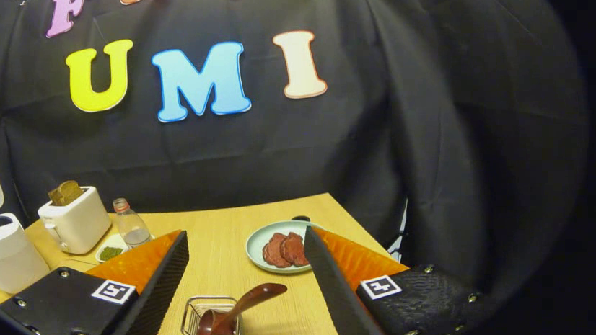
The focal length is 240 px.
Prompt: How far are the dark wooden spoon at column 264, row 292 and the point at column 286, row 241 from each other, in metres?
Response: 0.310 m.

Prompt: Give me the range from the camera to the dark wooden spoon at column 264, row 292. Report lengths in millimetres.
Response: 206 mm.

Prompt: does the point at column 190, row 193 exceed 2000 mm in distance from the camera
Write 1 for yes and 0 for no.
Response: 0

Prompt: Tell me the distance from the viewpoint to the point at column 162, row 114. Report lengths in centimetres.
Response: 70.9 cm.

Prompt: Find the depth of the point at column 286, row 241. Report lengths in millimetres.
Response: 512 mm.

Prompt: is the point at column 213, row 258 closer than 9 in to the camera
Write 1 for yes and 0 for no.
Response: 0

